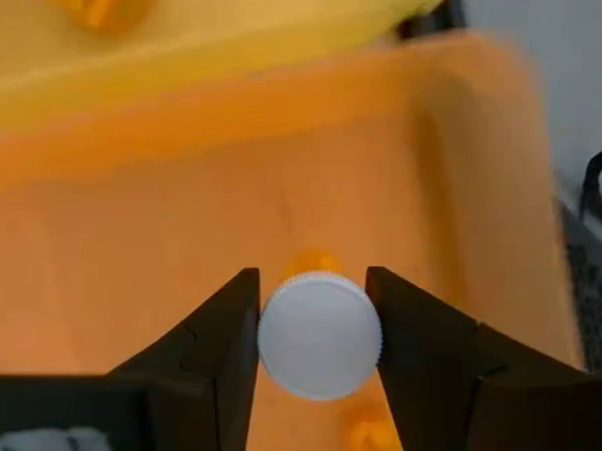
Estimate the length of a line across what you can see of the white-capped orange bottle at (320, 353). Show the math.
True size ≈ 2.6 cm
Opposite edges: (320, 272), (320, 400)
Size in the image = 400 - 272 = 128 px
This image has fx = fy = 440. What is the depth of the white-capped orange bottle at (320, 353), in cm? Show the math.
Distance = focal length · true size / size in the image = 440 · 2.6 / 128 = 8.9 cm
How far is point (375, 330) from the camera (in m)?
0.088
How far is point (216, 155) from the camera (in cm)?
17.8
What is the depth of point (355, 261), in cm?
18.3
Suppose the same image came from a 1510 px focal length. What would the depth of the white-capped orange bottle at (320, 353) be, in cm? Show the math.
Distance = focal length · true size / size in the image = 1510 · 2.6 / 128 = 30.7 cm
